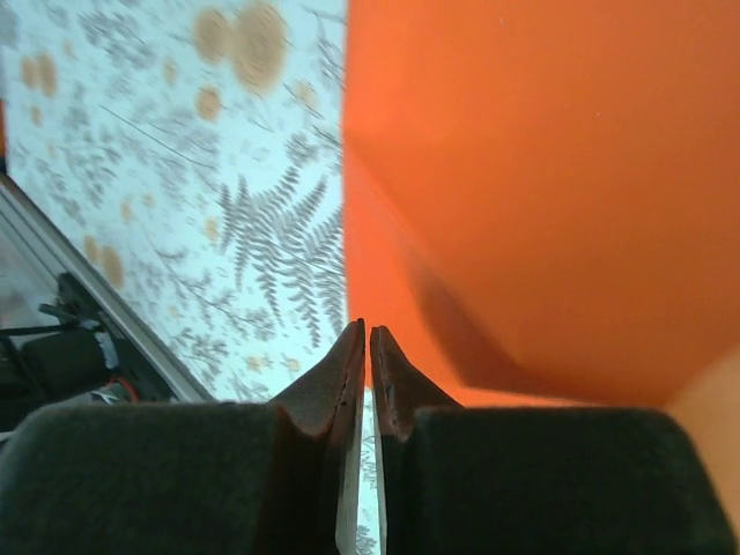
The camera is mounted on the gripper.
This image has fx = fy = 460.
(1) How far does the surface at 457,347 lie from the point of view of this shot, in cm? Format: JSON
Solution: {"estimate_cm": 19.7}
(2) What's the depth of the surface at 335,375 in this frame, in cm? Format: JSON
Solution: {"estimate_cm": 9.8}
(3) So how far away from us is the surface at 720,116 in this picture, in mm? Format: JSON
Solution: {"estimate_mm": 129}
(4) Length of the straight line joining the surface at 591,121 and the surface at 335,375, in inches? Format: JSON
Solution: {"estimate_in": 4.6}
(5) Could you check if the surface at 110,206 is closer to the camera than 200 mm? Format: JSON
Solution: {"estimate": false}
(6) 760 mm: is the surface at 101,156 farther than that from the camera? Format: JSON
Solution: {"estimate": false}
